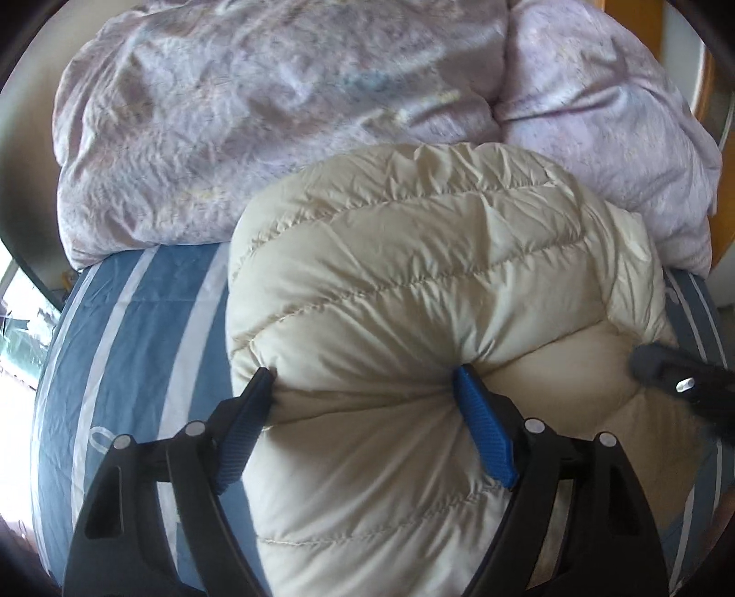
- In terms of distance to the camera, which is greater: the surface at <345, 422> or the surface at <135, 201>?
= surface at <135, 201>
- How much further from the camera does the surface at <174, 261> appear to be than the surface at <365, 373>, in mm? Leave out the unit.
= 172
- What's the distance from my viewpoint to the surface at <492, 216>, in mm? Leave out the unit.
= 119
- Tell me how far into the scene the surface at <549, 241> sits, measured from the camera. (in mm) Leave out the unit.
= 114
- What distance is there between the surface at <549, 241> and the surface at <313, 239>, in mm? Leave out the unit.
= 111
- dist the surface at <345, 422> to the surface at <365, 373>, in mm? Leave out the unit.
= 20
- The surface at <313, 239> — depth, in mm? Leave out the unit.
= 113
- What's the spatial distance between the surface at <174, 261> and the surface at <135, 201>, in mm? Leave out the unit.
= 92
